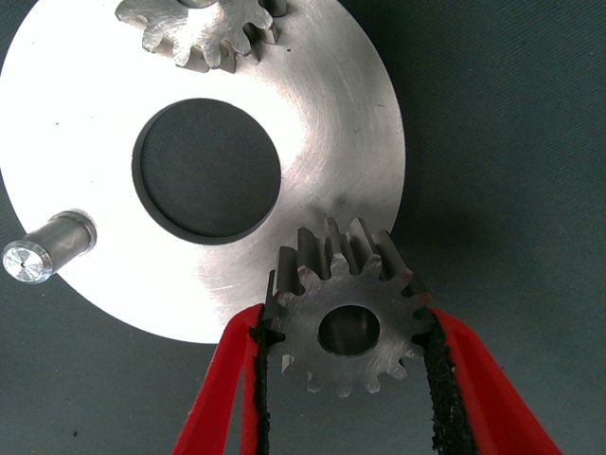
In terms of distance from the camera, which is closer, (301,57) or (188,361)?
(301,57)

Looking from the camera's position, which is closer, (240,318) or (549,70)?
(240,318)

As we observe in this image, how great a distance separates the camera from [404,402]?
17.0 centimetres

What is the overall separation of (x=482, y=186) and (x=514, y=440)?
9.5 cm

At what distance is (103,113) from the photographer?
0.374 ft

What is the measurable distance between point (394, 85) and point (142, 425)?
0.579ft

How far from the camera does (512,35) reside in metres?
0.119

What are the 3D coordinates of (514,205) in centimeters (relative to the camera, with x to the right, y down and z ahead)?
(7.8, -1.0, 14.0)

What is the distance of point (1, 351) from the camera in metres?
0.148

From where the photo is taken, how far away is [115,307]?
0.452 ft

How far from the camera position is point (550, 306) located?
15.7 centimetres

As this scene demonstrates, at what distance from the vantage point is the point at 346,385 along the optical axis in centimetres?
9.5

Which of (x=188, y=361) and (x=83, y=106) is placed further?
(x=188, y=361)

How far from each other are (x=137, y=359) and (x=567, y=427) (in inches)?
8.15

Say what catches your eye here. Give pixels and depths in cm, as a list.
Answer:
- silver planetary gear (346, 354): 9.3 cm
- round silver carrier disc (322, 124): 11.9 cm

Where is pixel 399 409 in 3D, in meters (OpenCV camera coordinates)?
(0.042, 0.083, 0.171)

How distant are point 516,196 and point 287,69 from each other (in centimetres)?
9.6

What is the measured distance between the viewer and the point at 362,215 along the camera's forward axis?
130 mm
